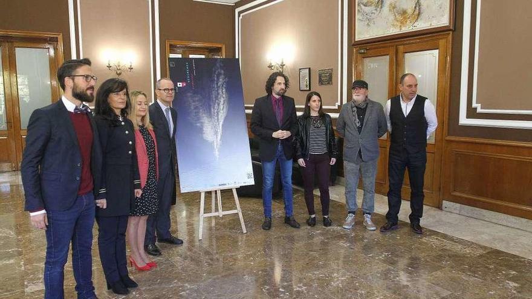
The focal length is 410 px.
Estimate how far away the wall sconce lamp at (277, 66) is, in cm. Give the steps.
Endpoints: (267, 66), (285, 65)
Real size ≈ 33.8 cm
Apparent size = √((285 - 267)² + (66 - 65)²) = 18 px
Distance from the camera = focal length · real size / apparent size = 410 · 33.8 / 18 = 769.9 cm
